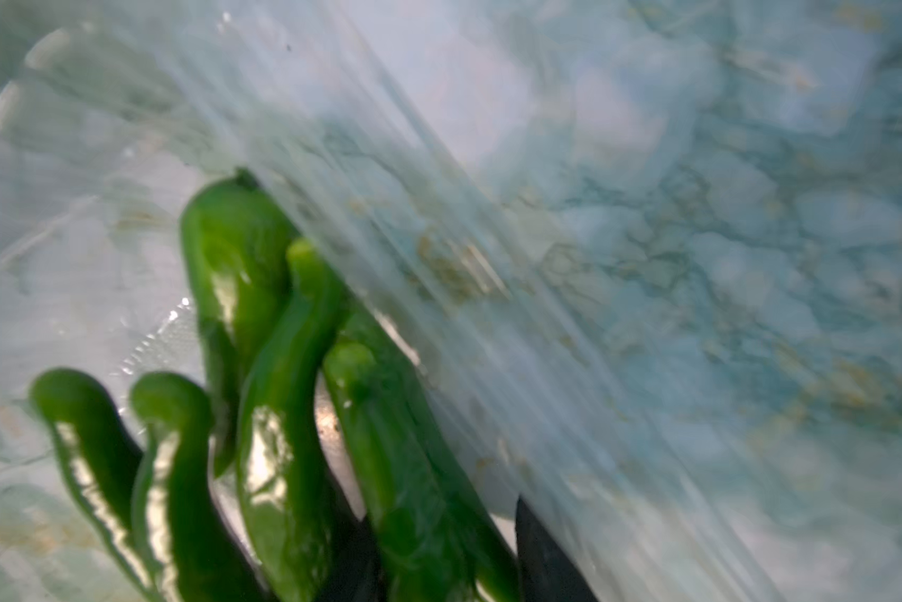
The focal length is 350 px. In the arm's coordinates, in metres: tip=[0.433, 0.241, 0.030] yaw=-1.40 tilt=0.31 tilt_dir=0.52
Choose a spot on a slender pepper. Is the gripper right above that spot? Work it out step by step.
Slender pepper: at (166, 508)
Spot straight below the gripper: (444, 513)
Offset right in the image ≈ -0.052 m
Offset up in the image ≈ 0.019 m
Image right, in the arm's axes = (cos(yaw), sin(yaw)) = (cos(-1.40), sin(-1.40)) = (0.170, -0.985)
Image up, in the arm's axes = (-sin(yaw), cos(yaw)) = (0.985, 0.170)
Move = offset right · image right + offset up · image up = -0.052 · (0.170, -0.985) + 0.019 · (0.985, 0.170) = (0.010, 0.054) m
Target = tip + move = (0.433, 0.241) + (0.010, 0.054) = (0.443, 0.295) m
Distance to move = √(0.010² + 0.054²) = 0.055 m
Lined up (within 0.02 m)? 0.055 ≥ 0.02, so no
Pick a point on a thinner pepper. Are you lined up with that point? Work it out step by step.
Thinner pepper: at (296, 512)
Spot straight below the gripper: (444, 513)
Offset right in the image ≈ -0.028 m
Offset up in the image ≈ 0.017 m
Image right, in the arm's axes = (cos(yaw), sin(yaw)) = (cos(-1.40), sin(-1.40)) = (0.170, -0.985)
Image up, in the arm's axes = (-sin(yaw), cos(yaw)) = (0.985, 0.170)
Move = offset right · image right + offset up · image up = -0.028 · (0.170, -0.985) + 0.017 · (0.985, 0.170) = (0.012, 0.030) m
Target = tip + move = (0.433, 0.241) + (0.012, 0.030) = (0.445, 0.271) m
Distance to move = √(0.012² + 0.030²) = 0.032 m
Lined up (within 0.02 m)? 0.032 ≥ 0.02, so no
